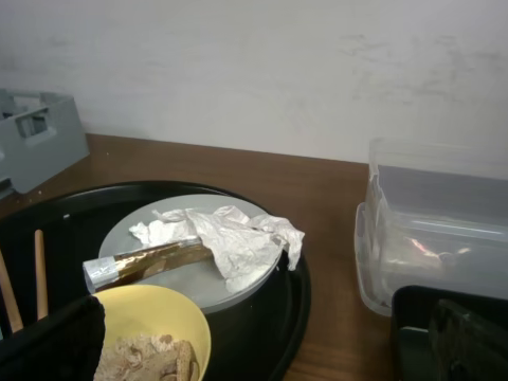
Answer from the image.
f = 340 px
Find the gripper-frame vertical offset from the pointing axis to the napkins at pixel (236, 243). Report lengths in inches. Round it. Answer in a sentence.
It's 4 inches down in the gripper's frame.
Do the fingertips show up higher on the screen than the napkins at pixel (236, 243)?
Nope.
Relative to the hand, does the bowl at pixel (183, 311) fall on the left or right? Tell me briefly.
Easy: left.
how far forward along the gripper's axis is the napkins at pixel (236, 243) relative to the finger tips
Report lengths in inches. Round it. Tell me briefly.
About 8 inches.
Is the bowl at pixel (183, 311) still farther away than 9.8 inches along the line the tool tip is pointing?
Nope.
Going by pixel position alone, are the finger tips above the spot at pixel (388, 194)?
Nope.
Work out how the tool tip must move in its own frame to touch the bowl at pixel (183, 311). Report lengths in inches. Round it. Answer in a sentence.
It's 2 inches left, 5 inches down and 5 inches forward.
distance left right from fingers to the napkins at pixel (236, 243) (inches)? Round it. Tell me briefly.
Looks like 1 inch to the left.
